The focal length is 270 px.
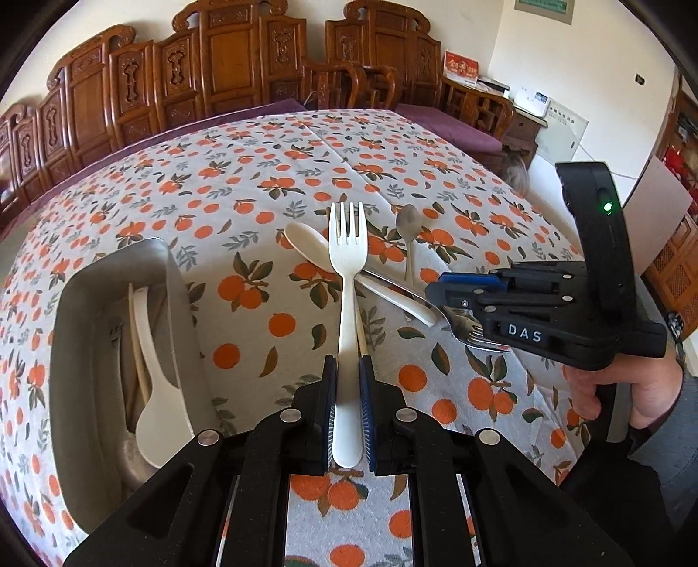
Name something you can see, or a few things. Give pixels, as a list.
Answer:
- grey tray (78,331)
- white fork (347,279)

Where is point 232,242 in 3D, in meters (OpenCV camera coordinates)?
(-0.118, -0.055, 0.251)

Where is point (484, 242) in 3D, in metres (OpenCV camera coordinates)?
(0.166, -0.066, 0.294)

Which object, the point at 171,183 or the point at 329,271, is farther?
the point at 171,183

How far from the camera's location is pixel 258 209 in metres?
0.29

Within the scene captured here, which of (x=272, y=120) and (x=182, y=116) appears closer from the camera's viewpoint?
(x=272, y=120)

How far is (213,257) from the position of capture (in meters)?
0.24

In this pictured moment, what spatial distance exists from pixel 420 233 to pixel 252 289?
0.616 ft

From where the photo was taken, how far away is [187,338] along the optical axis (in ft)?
0.52

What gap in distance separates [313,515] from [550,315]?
0.18m

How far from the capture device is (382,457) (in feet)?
0.21

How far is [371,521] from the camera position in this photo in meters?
0.12

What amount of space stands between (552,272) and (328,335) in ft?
0.59

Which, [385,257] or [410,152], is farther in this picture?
[410,152]

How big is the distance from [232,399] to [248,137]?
1.562ft

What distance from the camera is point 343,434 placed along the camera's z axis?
100mm

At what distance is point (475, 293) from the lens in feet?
0.56

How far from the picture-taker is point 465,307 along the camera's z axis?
0.18m
